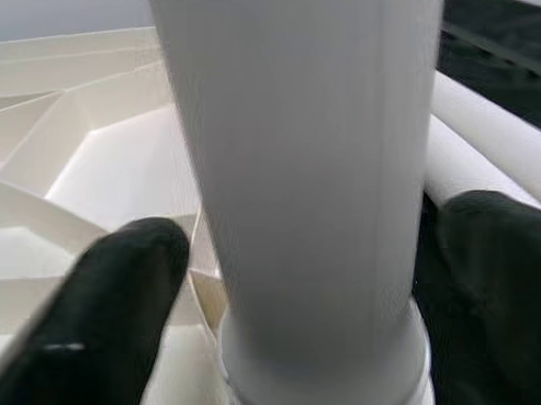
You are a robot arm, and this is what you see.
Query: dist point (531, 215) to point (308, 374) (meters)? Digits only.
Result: 0.047
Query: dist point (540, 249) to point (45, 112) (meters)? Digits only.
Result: 0.272
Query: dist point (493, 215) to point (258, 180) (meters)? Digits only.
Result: 0.045
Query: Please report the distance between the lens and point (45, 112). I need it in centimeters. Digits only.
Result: 26.6
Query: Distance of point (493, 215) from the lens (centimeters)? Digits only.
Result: 7.8
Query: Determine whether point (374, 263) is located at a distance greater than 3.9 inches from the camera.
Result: No
